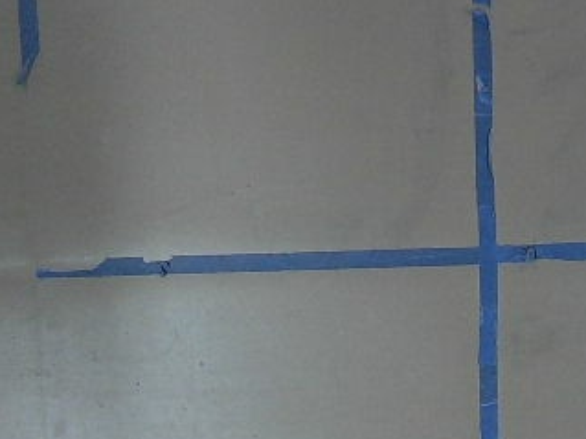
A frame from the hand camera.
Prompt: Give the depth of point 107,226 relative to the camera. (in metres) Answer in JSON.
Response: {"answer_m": 0.477}

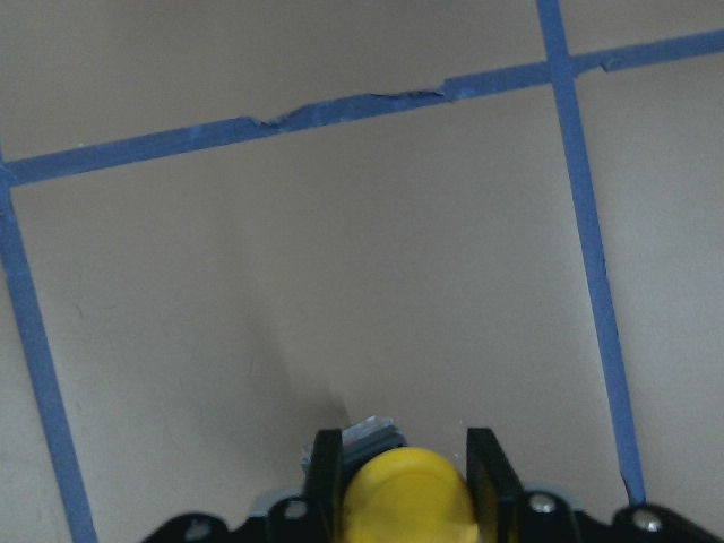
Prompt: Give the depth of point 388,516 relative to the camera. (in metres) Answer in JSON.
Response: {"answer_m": 0.139}

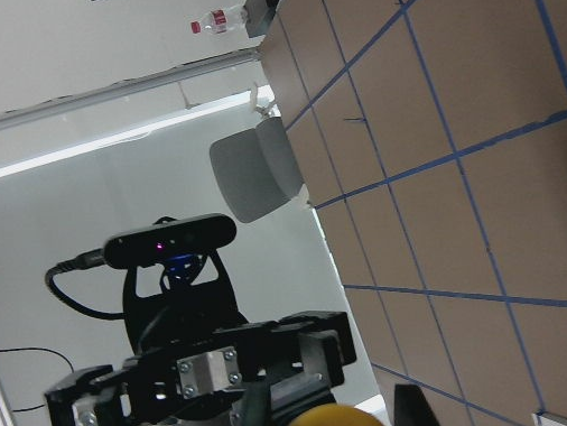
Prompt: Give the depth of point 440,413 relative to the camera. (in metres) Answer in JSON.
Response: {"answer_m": 1.152}

